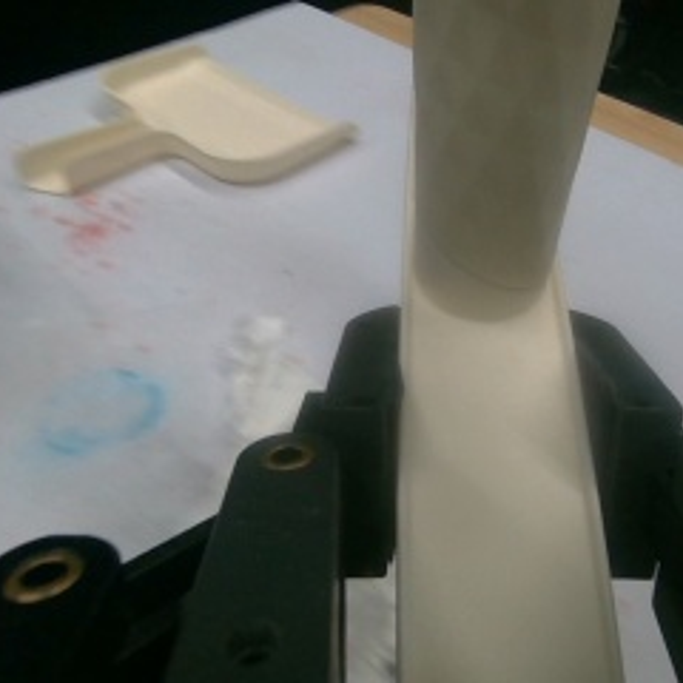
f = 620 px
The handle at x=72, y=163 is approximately 3.1 centimeters in width.
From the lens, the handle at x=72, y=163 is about 35.4 centimeters away.
